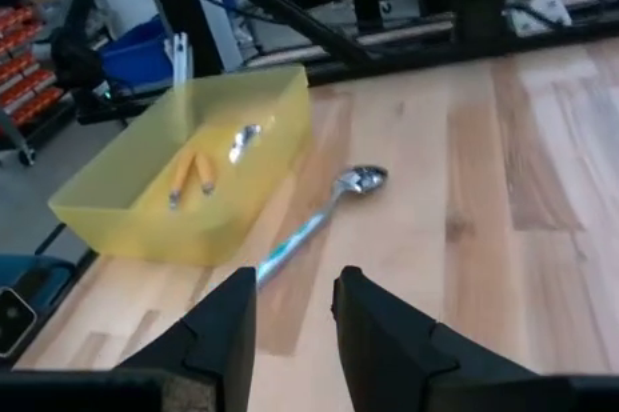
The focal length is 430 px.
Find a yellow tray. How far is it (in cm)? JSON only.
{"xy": [142, 224], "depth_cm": 35.8}
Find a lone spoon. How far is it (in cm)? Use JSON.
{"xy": [318, 218], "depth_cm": 36.2}
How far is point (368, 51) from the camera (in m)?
0.557
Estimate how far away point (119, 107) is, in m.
0.730
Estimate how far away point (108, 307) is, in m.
0.371
